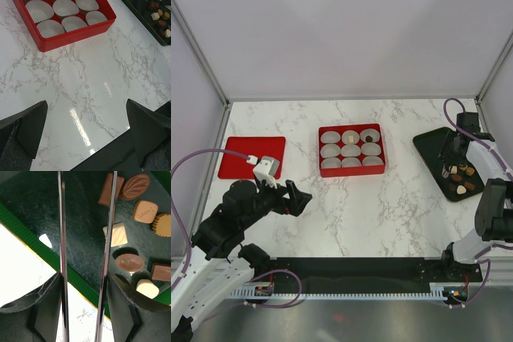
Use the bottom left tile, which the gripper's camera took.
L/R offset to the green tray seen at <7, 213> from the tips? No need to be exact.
Should be 10 cm left.
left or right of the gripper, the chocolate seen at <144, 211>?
Right, judging by the image.
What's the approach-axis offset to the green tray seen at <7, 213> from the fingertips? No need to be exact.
Approximately 9 cm.
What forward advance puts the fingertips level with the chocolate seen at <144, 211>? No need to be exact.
Looks like 8 cm.
